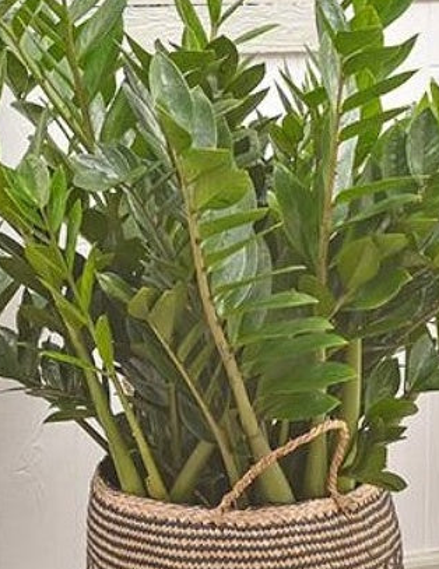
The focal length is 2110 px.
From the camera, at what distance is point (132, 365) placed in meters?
2.46

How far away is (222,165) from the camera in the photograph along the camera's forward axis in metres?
2.13

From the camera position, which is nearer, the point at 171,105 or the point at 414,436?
the point at 171,105

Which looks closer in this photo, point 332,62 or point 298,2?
point 332,62

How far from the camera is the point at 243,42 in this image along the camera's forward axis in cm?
270

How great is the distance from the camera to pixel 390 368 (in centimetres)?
253

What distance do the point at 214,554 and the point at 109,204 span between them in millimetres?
416

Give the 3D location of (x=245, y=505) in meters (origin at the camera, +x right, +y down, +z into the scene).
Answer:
(0.03, 0.25, 2.43)

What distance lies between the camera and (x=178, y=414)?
8.02 feet

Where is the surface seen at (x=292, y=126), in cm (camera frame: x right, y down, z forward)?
(8, -18, 238)

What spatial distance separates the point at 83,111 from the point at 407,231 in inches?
15.2

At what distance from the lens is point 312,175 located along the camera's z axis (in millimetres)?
2356

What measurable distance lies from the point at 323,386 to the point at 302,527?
0.18 meters

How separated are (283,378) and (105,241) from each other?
0.28 m

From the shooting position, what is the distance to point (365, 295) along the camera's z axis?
2.34 meters

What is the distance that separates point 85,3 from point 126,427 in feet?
1.77

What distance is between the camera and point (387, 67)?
2.32m

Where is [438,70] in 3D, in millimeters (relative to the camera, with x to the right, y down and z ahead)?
(316, -309, 3056)

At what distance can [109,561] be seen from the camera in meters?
2.43

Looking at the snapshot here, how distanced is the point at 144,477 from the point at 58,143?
21.9 inches
